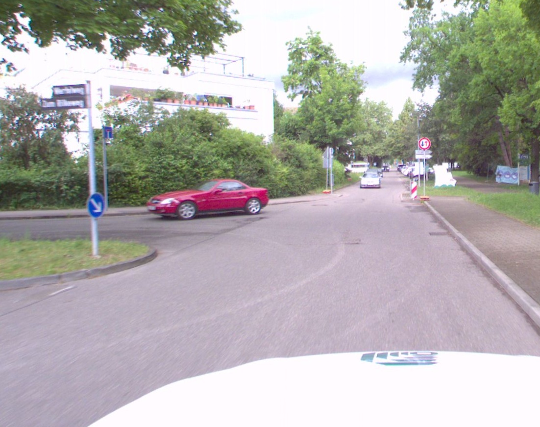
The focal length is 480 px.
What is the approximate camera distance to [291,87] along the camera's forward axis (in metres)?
51.2

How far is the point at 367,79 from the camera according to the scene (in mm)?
49723

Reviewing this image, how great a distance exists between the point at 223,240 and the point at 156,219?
613 cm

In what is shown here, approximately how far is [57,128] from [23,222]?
631 centimetres

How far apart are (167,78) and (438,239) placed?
29668mm

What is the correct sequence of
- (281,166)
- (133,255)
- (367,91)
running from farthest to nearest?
(367,91)
(281,166)
(133,255)

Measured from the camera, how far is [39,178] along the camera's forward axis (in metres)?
20.0

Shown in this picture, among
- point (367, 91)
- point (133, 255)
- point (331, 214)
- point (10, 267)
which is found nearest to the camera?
point (10, 267)

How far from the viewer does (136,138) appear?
2249 cm

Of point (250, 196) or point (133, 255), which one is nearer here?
point (133, 255)

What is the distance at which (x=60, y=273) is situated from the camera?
7830 millimetres

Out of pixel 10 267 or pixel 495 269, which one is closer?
pixel 495 269

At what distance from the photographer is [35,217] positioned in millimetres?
17521

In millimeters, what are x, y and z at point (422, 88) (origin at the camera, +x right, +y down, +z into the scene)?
(11834, -9558, 34908)

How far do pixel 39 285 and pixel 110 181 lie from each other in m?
12.9

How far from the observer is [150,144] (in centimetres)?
2096

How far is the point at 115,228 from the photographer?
14.9 metres

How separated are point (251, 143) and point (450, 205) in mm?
10452

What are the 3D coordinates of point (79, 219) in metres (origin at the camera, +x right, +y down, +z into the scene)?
(-5.81, 0.12, 17.46)

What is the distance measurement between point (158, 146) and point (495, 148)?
42.3m

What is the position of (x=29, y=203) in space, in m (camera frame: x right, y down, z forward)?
(-8.06, -0.46, 19.54)

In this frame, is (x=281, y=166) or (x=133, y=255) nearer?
(x=133, y=255)

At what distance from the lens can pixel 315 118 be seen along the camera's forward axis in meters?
45.9
